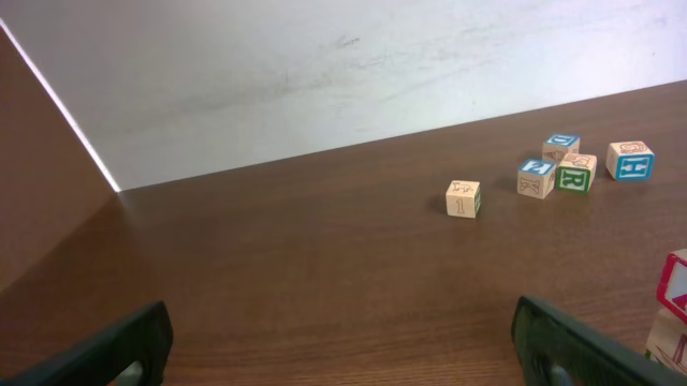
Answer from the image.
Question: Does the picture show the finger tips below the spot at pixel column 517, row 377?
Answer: No

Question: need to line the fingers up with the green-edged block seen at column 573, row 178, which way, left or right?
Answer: Right

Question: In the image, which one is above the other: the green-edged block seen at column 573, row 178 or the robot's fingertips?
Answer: The green-edged block seen at column 573, row 178

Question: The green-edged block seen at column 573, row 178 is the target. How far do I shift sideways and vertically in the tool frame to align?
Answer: 24.6cm right, then 7.6cm down

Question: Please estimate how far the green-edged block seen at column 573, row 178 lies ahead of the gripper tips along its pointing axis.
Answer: 27.1cm

